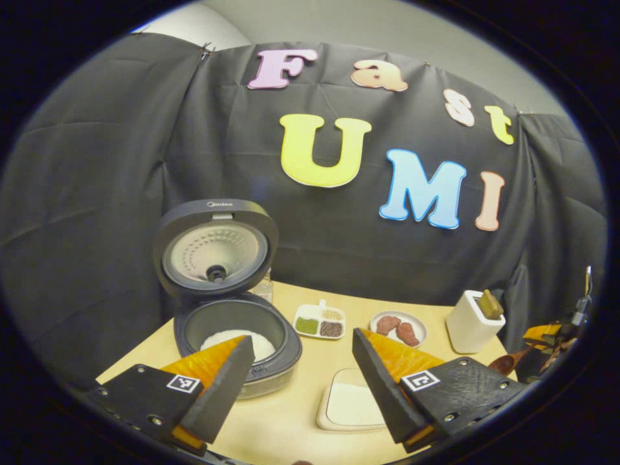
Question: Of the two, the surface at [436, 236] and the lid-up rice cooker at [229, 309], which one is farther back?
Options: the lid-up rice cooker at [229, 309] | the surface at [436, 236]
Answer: the surface at [436, 236]

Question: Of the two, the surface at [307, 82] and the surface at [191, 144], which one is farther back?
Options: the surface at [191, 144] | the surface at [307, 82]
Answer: the surface at [191, 144]

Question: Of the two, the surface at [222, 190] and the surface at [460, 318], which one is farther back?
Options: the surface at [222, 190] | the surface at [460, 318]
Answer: the surface at [222, 190]

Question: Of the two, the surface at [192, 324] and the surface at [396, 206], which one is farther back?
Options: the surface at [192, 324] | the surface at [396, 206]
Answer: the surface at [396, 206]

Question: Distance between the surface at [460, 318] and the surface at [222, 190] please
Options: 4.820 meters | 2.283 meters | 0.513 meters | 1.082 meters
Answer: 1.082 meters

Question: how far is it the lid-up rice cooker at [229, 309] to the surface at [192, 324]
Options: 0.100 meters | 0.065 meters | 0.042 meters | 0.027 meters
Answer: 0.100 meters

